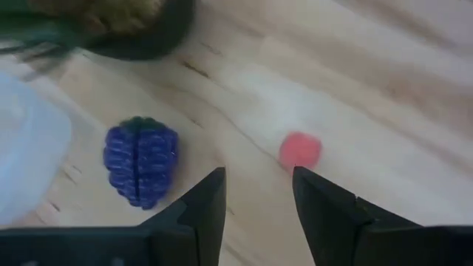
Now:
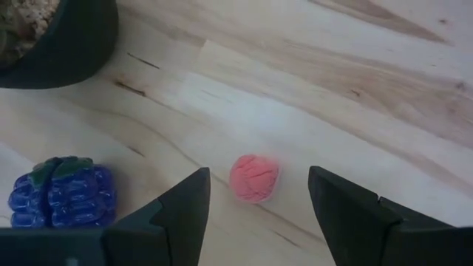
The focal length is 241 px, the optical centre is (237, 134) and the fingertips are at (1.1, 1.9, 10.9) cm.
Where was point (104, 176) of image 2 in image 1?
[174, 137]
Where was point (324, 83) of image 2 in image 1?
[364, 80]
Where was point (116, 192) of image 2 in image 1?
[177, 154]
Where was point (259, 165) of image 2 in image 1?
[303, 144]
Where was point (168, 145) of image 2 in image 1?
[225, 120]
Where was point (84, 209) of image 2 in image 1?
[159, 161]
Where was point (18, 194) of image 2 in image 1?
[115, 139]
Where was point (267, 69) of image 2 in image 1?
[316, 64]
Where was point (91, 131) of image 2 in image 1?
[157, 102]
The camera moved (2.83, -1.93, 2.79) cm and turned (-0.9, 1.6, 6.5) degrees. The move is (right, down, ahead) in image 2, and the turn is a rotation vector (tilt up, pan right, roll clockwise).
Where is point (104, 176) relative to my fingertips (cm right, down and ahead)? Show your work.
Same point in image 1: (174, 137)
Lens distortion: small
Without the rotation = (174, 137) rotated by (0.9, -1.6, -6.5) degrees = (167, 141)
Parallax in x = 167 − 104 = 63 px
Pixels from centre = 167 − 237 = -70 px
Depth = (focal length × move right − pixels from centre × move ahead) / parallax = (241 × 2.83 − (-70) × 2.79) / 63 = (682.03 − (-195.3)) / 63 = 877.33 / 63 = 13.9 cm
Right of the camera = (x − centre x) × depth / focal length = (104 − 237) × 13.9 / 241 = -7.7 cm
Down from the camera = (y − centre y) × depth / focal length = (176 − 134) × 13.9 / 241 = 2.4 cm
From the fingertips = (right, down, depth) − fingertips = (-7.7, 2.4, 13.9) − (1.1, 1.9, 10.9) = (-8.8, 0.5, 3.0) cm
Between the fingers? no
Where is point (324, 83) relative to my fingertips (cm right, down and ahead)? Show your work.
Same point in image 1: (364, 80)
Lens distortion: small
Without the rotation = (364, 80) rotated by (0.9, -1.6, -6.5) degrees = (349, 63)
Parallax in x = 349 − 324 = 25 px
Pixels from centre = 349 − 237 = 112 px
Depth = (focal length × move right − pixels from centre × move ahead) / parallax = (241 × 2.83 − 112 × 2.79) / 25 = (682.03 − 312.48) / 25 = 369.55 / 25 = 14.8 cm
Right of the camera = (x − centre x) × depth / focal length = (324 − 237) × 14.8 / 241 = 5.3 cm
Down from the camera = (y − centre y) × depth / focal length = (83 − 134) × 14.8 / 241 = -3.1 cm
From the fingertips = (right, down, depth) − fingertips = (5.3, -3.1, 14.8) − (1.1, 1.9, 10.9) = (4.2, -5.0, 3.9) cm
Between the fingers? no
